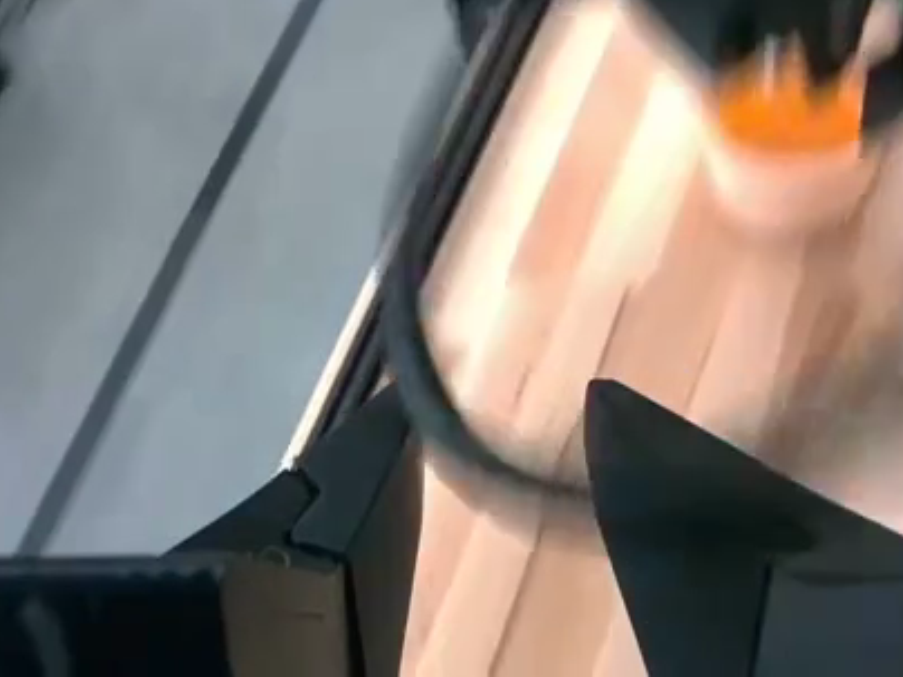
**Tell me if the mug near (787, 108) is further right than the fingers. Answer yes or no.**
Yes.

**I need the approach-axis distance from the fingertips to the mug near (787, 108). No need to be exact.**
9 inches ahead.

